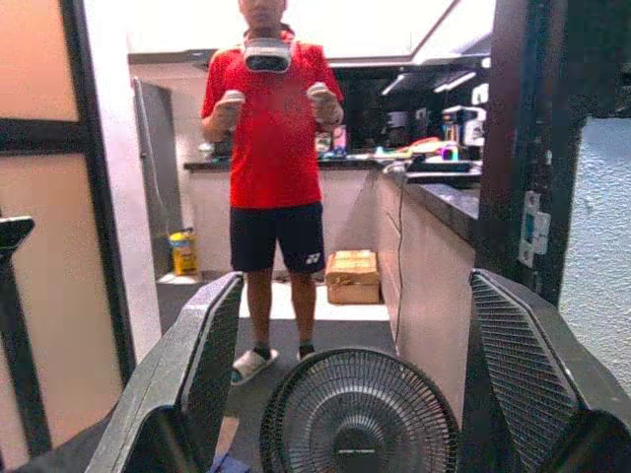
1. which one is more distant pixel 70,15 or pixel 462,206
pixel 70,15
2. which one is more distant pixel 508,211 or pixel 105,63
pixel 105,63
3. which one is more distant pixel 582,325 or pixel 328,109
pixel 328,109
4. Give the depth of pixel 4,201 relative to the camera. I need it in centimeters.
90.9 cm
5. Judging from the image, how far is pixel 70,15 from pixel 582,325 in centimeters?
130.4 cm
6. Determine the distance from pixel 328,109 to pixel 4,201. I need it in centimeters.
86.6 cm
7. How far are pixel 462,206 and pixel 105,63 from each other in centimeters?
109.6 cm
